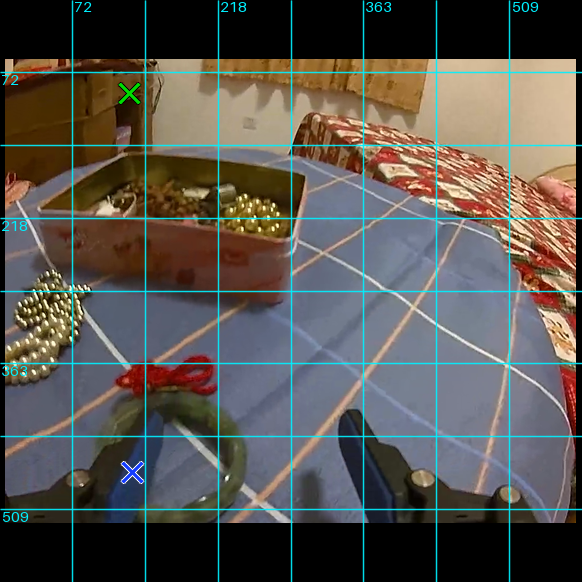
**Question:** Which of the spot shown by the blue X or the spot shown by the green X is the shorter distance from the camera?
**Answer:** The spot shown by the blue X.

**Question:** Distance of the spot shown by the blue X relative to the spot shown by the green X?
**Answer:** About 1.8m.

